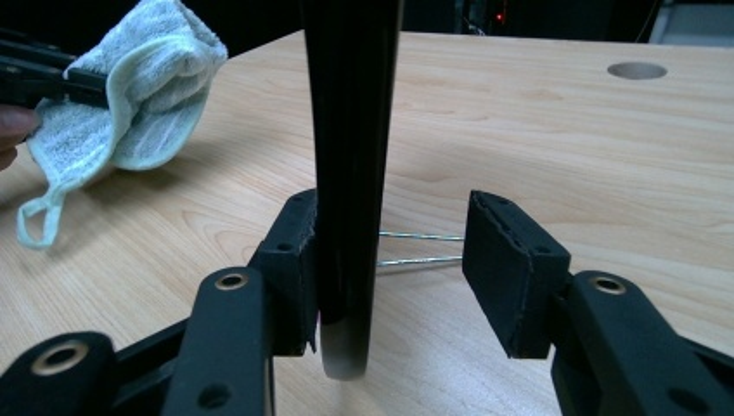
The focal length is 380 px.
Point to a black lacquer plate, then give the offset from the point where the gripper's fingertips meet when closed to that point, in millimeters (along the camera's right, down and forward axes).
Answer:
(352, 130), offset (-11, -20, -47)

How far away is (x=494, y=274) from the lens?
0.288 feet

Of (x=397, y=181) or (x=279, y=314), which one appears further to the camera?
(x=397, y=181)

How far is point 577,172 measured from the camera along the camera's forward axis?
0.833ft

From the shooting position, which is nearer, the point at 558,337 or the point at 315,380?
the point at 558,337

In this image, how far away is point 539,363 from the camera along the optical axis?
15.6 cm

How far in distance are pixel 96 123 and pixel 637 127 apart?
1.331 feet

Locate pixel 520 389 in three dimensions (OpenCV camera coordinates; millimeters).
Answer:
(61, 72, 149)

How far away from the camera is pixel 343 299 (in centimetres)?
8.8

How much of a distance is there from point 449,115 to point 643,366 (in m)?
0.316

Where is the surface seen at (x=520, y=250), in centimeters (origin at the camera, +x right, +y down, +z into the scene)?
(3.1, 0.9, 7.7)

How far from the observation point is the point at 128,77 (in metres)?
0.255

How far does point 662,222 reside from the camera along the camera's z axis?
0.208 m

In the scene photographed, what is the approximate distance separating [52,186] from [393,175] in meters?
0.239

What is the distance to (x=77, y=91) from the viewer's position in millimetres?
258

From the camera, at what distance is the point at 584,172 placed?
0.253 meters

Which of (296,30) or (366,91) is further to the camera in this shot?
(296,30)

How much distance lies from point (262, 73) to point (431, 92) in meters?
0.258

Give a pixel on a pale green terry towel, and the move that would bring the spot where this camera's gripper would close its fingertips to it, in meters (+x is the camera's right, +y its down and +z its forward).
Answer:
(144, 89), offset (-0.165, -0.090, 0.152)
